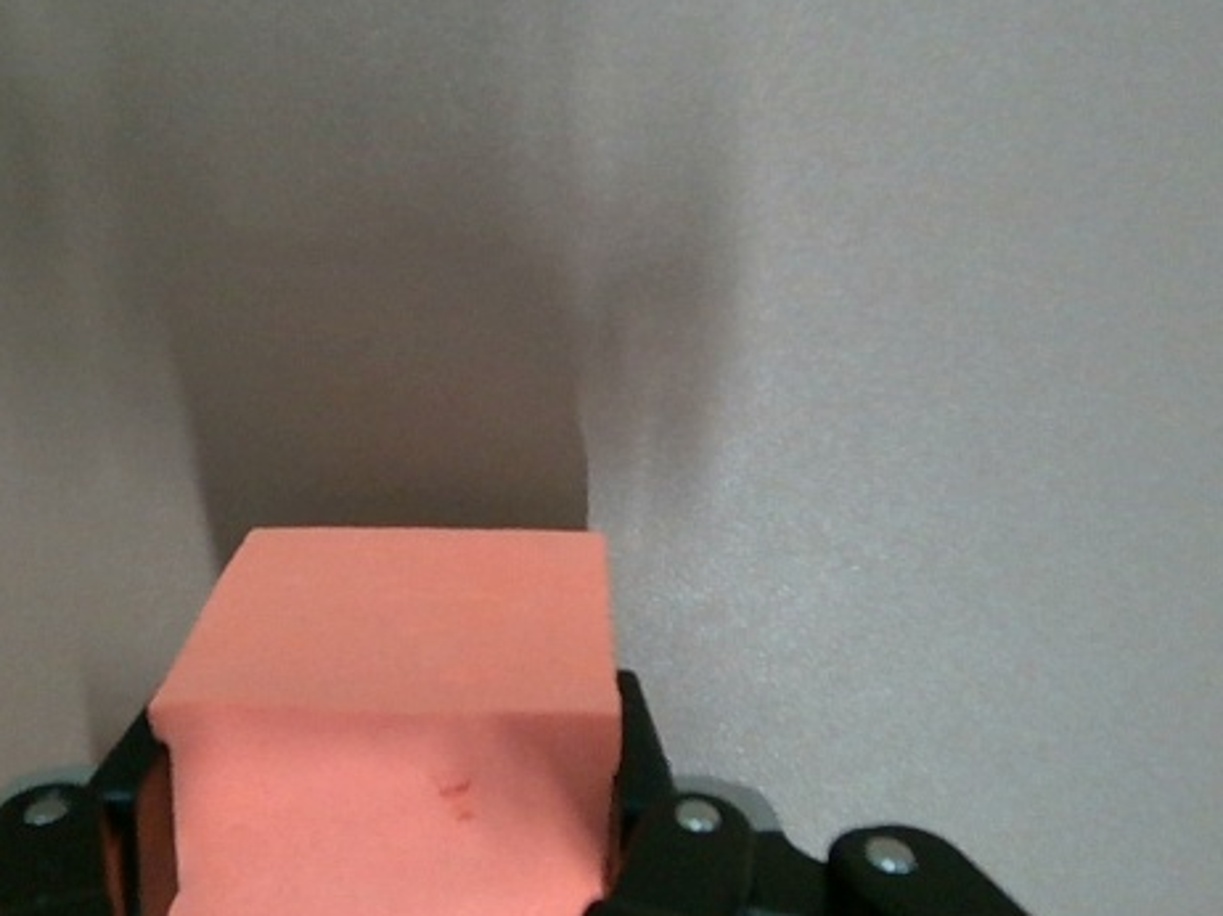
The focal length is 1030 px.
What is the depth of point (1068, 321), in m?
0.17
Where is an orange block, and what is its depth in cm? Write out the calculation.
Pixel: (387, 708)
Edge pixels: (176, 758), (618, 758)
Apparent span = 618 − 176 = 442 px
Physical span ≈ 5.5 cm
Distance = focal length × physical span / apparent span = 1030 × 5.5 / 442 = 12.8 cm
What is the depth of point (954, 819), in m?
0.20
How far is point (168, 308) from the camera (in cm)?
18.9
